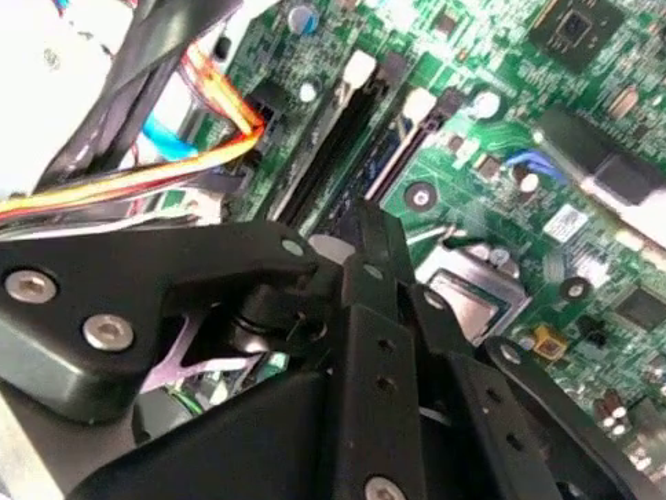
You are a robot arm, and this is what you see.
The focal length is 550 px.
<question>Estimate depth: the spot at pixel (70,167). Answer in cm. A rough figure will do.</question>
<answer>I'd estimate 14 centimetres.</answer>
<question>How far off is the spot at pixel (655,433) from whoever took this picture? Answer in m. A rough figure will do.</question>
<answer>I'd estimate 0.23 metres.</answer>
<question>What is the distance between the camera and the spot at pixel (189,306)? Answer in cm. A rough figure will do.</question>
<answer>10 centimetres, roughly.</answer>
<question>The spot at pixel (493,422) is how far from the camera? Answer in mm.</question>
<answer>About 88 millimetres from the camera.</answer>
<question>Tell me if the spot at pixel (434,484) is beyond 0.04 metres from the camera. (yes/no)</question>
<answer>Yes.</answer>
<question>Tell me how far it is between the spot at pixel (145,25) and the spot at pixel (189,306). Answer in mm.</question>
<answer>Around 61 millimetres.</answer>
